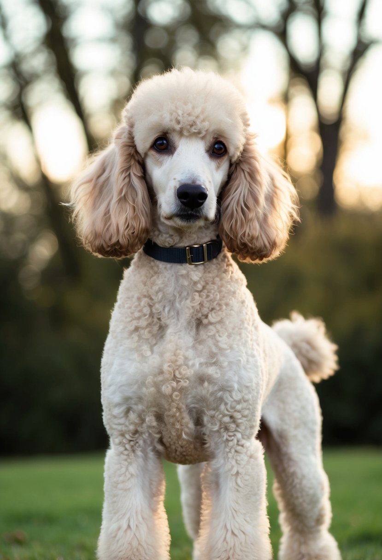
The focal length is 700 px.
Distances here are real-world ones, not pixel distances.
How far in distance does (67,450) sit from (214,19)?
877cm

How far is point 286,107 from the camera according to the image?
14766 millimetres

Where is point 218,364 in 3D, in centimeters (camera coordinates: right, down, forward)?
(10, 32, 265)

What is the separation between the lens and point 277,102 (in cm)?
1409

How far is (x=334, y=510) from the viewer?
5391mm

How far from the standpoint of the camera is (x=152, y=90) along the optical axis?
281 centimetres

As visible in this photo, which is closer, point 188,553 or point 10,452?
point 188,553

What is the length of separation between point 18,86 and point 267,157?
38.7ft

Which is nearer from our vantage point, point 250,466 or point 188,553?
point 250,466

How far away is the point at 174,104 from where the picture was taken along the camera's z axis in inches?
107

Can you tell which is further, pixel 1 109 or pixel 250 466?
pixel 1 109

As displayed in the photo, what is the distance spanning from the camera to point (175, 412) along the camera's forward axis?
2652mm

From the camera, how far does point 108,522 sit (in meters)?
2.69

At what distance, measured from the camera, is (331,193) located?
14516mm

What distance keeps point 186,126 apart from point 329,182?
1203 centimetres

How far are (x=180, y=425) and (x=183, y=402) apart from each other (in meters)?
0.09

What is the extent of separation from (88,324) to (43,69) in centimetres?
522

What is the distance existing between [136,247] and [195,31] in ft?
40.4

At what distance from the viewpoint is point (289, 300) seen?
39.5 feet

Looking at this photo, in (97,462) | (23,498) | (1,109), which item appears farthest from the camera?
(1,109)

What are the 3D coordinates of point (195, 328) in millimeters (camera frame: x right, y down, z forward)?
(18, 188, 2744)

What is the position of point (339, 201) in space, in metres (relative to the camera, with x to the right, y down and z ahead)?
(3.48, -1.85, 16.42)

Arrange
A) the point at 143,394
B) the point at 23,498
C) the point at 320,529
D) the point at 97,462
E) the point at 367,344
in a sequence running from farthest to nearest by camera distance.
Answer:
the point at 367,344 > the point at 97,462 > the point at 23,498 > the point at 320,529 > the point at 143,394
